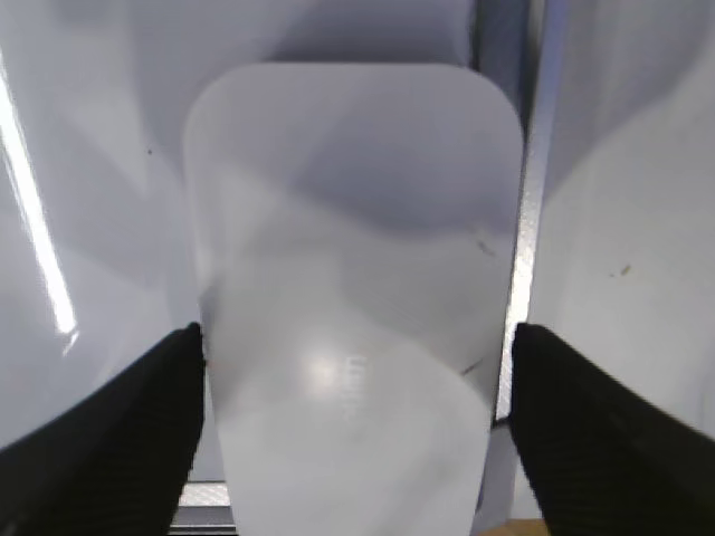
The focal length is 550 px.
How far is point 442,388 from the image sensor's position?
0.383 feet

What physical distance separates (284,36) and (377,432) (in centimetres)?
8.9

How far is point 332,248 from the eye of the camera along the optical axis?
0.346 feet

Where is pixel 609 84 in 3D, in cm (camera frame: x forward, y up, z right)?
(13.0, 3.9, 5.9)

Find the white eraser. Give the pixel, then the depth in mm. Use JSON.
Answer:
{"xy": [348, 280], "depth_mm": 107}

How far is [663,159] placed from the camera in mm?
138

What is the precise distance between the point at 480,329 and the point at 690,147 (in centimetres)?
7.6

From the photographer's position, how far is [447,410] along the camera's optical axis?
0.392 feet

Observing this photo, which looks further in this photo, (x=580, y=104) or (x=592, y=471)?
(x=580, y=104)

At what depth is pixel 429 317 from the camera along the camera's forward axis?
11.0cm

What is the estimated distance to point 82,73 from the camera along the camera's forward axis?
12.2cm

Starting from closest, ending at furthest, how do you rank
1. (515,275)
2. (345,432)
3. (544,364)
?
(544,364) < (345,432) < (515,275)

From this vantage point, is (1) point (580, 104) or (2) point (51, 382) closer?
(1) point (580, 104)

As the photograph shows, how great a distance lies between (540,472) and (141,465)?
0.225ft

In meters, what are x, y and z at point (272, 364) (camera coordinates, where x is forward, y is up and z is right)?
(0.115, -0.024, -0.018)

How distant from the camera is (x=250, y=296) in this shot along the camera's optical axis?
0.358 ft

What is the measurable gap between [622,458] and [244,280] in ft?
0.232

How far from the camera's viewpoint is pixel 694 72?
0.422 feet
